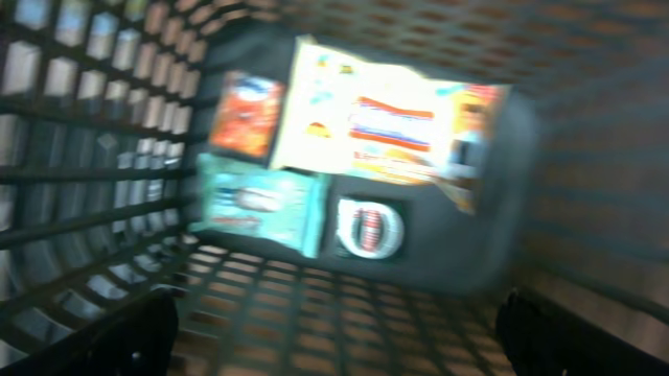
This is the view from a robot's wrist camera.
Suppose I flip the picture like a mirror. Where does the orange packet at pixel <246, 113> land relative to the pale yellow packet at pixel <387, 124>: right or left?
Answer:
Right.
If something is placed just left of the orange packet at pixel <246, 113> in the picture, is it on the side of the orange packet at pixel <246, 113> that faces the pale yellow packet at pixel <387, 124>?
Answer:
No.
Which side of the teal packet at pixel <256, 209> do I put my fingers on to slide it closer to the gripper, left or right, in the camera view?
Answer:
Left.
